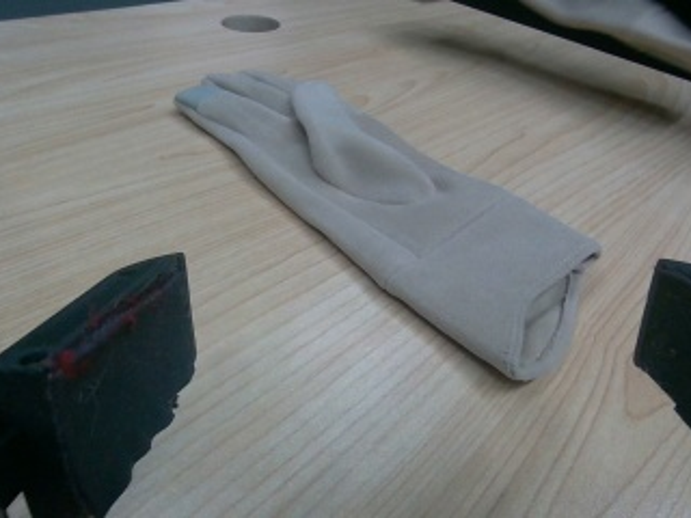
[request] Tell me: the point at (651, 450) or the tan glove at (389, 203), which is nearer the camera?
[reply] the point at (651, 450)
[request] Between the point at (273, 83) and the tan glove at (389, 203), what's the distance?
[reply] roughly 126 mm
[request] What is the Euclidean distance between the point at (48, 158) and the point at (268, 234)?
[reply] roughly 122 mm
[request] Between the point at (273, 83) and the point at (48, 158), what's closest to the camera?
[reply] the point at (48, 158)
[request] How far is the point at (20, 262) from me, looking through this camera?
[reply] roughly 180 mm
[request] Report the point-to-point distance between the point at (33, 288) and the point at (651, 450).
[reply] roughly 211 mm
